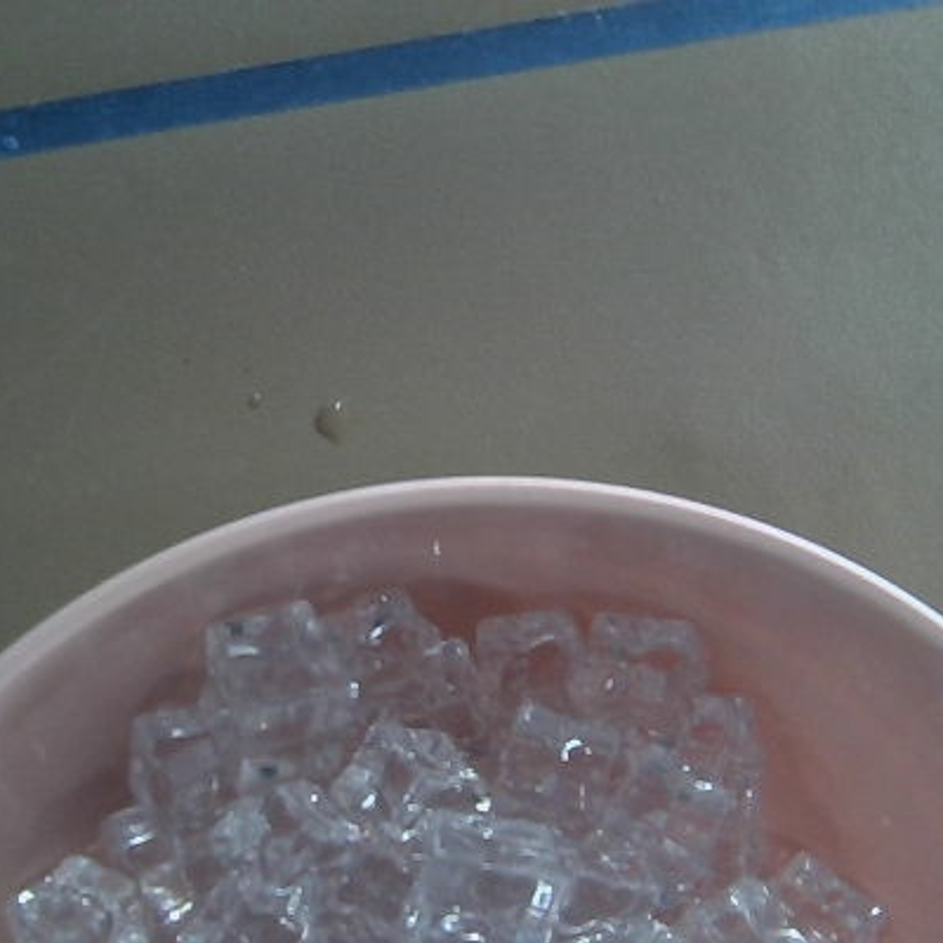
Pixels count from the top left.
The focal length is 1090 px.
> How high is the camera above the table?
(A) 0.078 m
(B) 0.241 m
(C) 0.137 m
(B)
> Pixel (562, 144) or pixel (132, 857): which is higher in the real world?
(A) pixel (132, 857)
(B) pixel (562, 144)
(A)
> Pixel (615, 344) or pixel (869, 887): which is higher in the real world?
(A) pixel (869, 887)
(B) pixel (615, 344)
(A)
